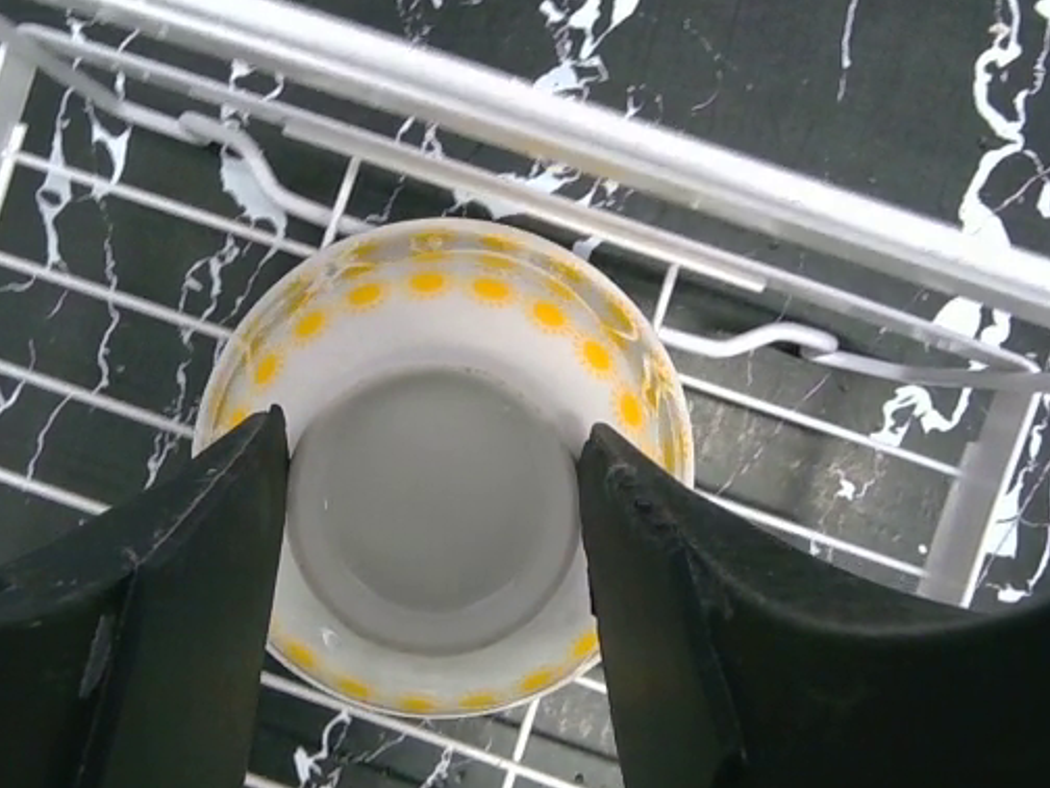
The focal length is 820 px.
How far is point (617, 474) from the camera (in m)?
0.116
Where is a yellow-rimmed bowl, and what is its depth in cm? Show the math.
Location: (409, 303)
Endpoints: (369, 233), (541, 692)
Size in pixels = sqrt((541 - 369)^2 + (692 - 233)^2) = 490 px
Physical size: about 9.6 cm
Distance from the camera = focal length * physical size / size in pixels = 820 * 9.6 / 490 = 16.1 cm
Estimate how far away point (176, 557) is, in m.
0.085
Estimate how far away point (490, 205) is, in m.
0.247
